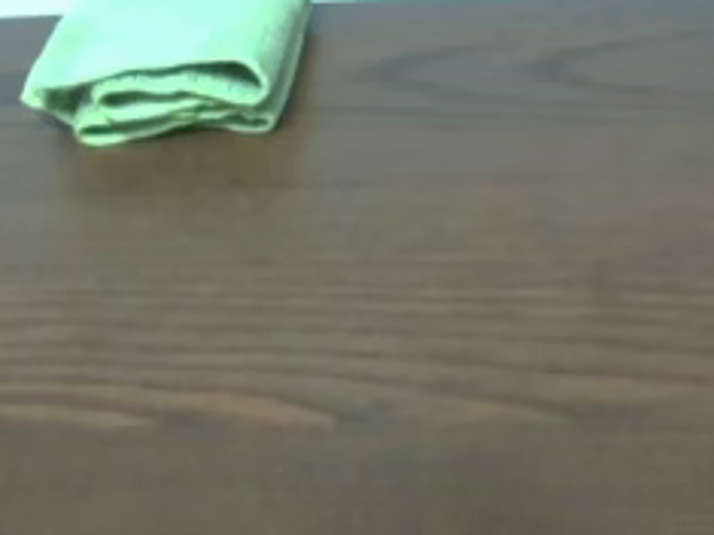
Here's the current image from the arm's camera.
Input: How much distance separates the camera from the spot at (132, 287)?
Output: 39.5 cm
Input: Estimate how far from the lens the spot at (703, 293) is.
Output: 36.4 cm
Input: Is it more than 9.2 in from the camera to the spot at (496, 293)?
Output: yes
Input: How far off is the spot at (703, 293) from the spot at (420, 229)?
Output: 11.6 cm
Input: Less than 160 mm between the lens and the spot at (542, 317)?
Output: no
